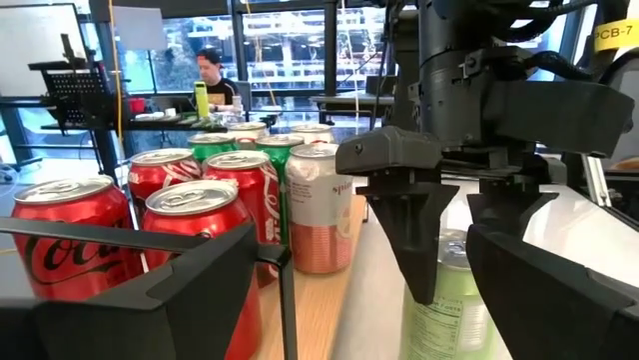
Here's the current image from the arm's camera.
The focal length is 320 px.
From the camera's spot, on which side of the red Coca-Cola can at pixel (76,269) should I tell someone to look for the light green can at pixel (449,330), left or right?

Right

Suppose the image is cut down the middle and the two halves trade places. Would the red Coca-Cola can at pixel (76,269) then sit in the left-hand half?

No

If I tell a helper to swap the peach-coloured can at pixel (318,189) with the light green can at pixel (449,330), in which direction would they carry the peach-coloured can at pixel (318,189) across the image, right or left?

Right

